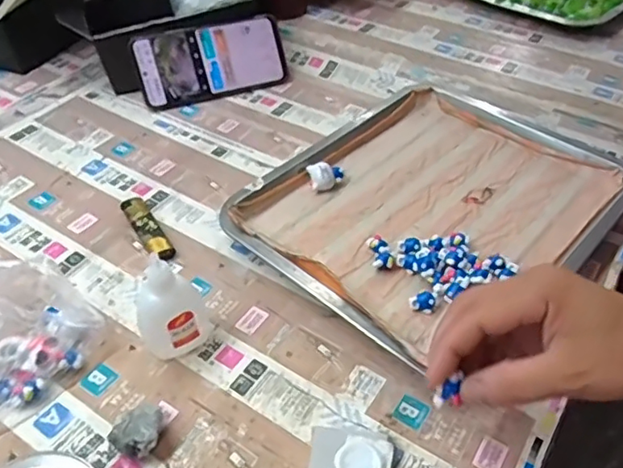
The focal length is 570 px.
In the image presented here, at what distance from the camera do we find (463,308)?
30.7cm

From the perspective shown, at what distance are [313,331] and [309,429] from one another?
0.08 meters

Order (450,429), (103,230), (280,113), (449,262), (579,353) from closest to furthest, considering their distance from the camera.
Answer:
(579,353) < (450,429) < (449,262) < (103,230) < (280,113)

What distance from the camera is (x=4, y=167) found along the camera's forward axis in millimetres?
565

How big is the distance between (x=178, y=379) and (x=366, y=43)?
455 millimetres

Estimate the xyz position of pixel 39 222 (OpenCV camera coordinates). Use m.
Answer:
(-0.237, -0.010, 0.510)

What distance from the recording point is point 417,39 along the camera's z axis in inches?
26.44

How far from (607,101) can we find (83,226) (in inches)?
20.40

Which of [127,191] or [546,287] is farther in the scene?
[127,191]

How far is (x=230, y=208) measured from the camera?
48.6 cm

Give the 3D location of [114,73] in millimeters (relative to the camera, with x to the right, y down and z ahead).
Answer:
(-213, -173, 628)

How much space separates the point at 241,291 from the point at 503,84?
363mm

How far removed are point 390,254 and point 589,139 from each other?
248 millimetres

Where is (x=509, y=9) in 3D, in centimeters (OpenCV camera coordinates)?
(24.5, -27.7, 68.9)

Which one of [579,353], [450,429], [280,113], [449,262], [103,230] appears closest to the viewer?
[579,353]

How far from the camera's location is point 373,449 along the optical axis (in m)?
0.34

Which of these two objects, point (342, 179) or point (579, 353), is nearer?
point (579, 353)

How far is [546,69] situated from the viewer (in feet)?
2.02

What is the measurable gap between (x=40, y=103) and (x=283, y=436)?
475mm

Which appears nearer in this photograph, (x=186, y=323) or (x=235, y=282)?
(x=186, y=323)

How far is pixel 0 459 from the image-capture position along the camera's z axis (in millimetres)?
360

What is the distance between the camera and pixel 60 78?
67.9 cm

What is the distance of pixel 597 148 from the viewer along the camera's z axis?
21.06 inches
